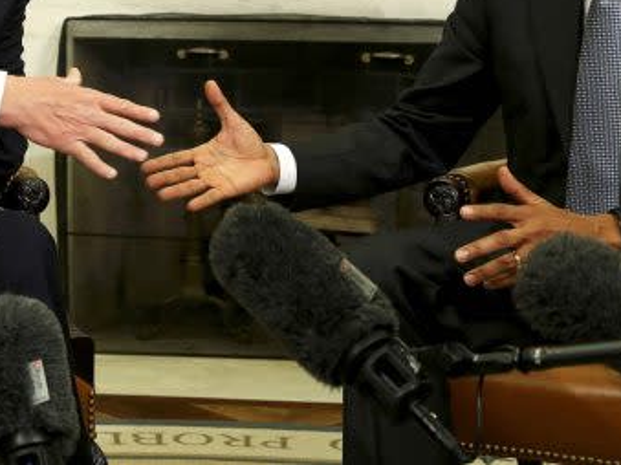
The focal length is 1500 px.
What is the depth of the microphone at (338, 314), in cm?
120.3
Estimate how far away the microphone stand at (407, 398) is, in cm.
107.4
